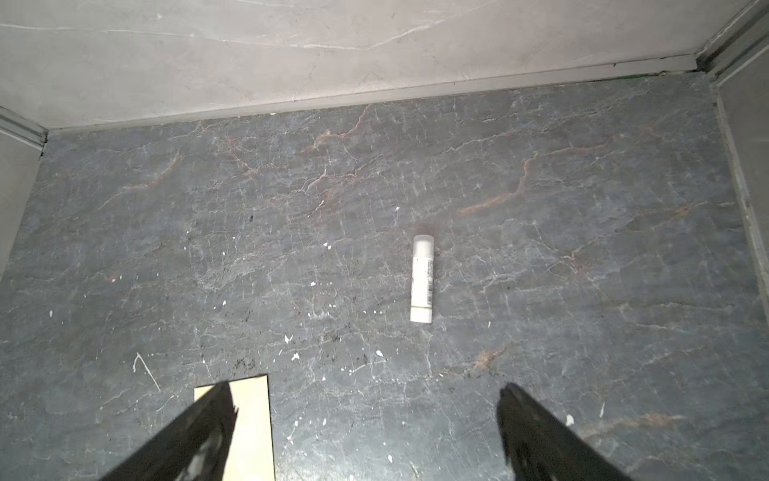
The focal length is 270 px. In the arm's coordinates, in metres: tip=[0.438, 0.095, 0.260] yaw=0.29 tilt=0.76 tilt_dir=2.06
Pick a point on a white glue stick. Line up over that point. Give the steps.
White glue stick: at (422, 277)
Going straight down, the gripper lands at: (404, 343)
Error right in the image ≈ 0.027 m
Error up in the image ≈ 0.072 m
Image right, in the arm's axes = (cos(yaw), sin(yaw)) = (cos(0.29), sin(0.29)) = (0.958, 0.286)
Image up, in the arm's axes = (-sin(yaw), cos(yaw)) = (-0.286, 0.958)
Move = error right × image right + error up × image up = 0.027 × (0.958, 0.286) + 0.072 × (-0.286, 0.958) = (0.005, 0.077) m
New position = tip + move = (0.438, 0.095) + (0.005, 0.077) = (0.443, 0.172) m
Length of the move = √(0.005² + 0.077²) = 0.077 m
Already lined up (within 0.02 m)? 0.077 ≥ 0.02, so no
